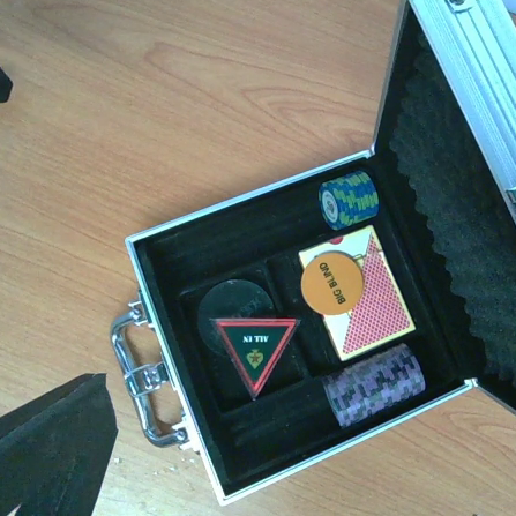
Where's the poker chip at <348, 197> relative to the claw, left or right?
right
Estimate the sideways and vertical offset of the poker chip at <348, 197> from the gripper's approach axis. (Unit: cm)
right by 1.7 and down by 5.3
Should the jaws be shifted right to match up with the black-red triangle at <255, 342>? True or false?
false
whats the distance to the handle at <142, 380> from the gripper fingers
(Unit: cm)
28.7
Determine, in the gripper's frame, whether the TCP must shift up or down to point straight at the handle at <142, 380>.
down
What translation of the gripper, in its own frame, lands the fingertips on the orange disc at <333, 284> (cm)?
right by 0.6, down by 11.4 and forward by 23.2
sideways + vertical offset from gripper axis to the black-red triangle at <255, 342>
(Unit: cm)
left by 5.4 and down by 15.2
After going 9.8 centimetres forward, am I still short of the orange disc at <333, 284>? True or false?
true
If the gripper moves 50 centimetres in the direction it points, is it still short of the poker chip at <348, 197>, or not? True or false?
false
